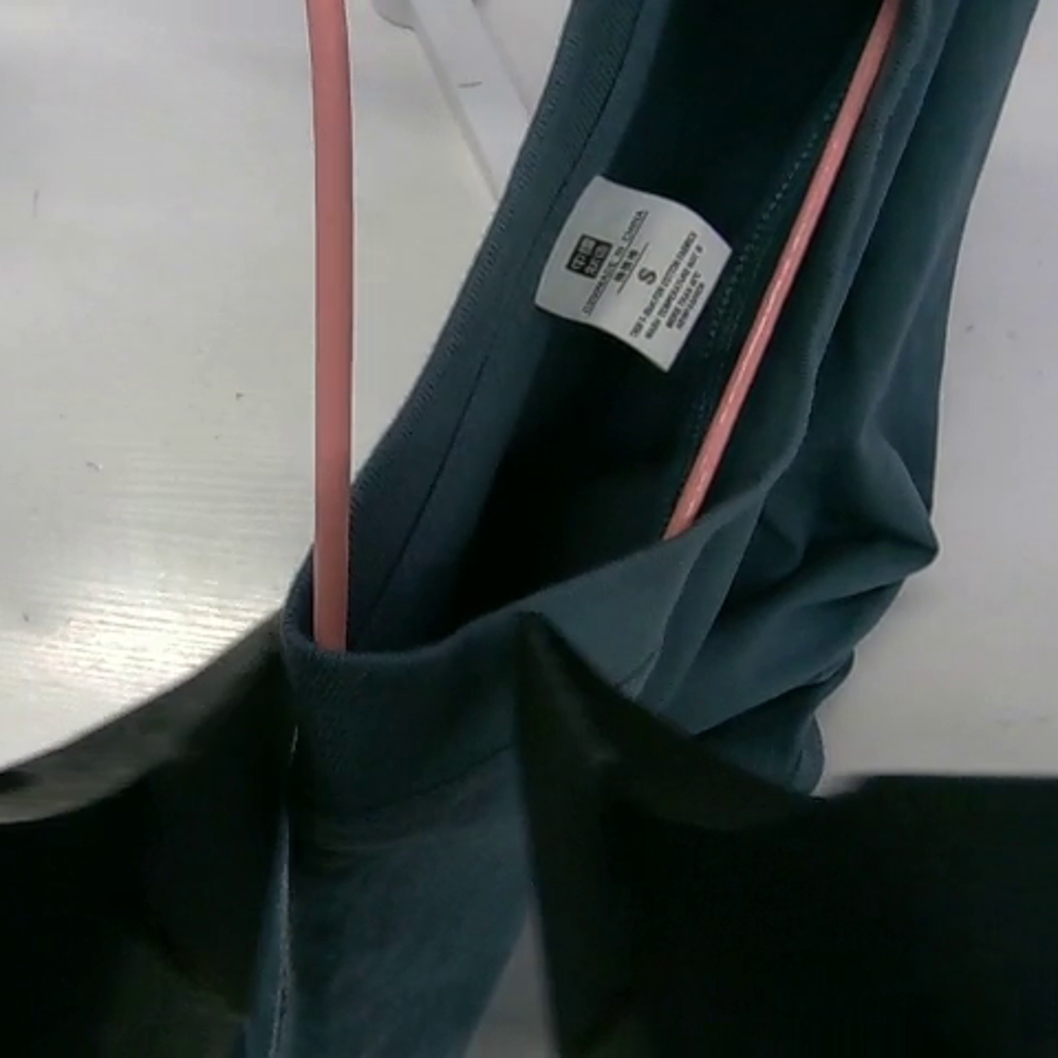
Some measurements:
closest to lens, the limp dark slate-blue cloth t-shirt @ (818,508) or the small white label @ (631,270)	The small white label
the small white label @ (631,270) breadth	3cm
